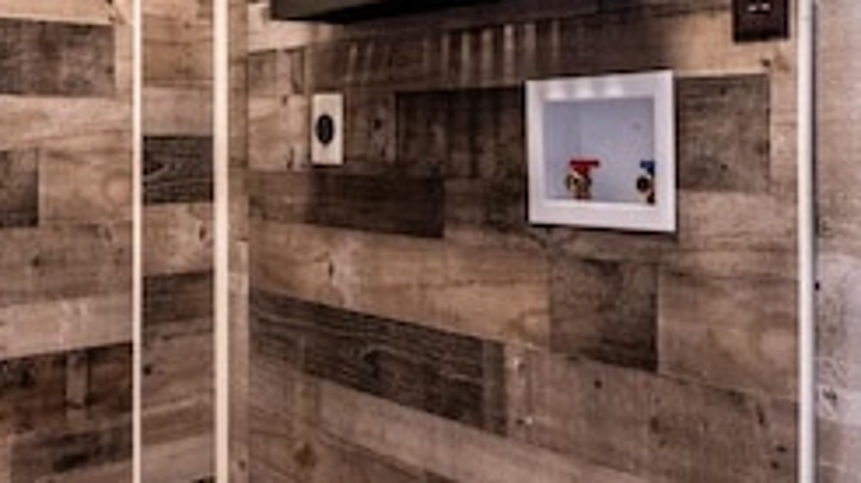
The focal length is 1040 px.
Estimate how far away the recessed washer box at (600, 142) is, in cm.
140.5
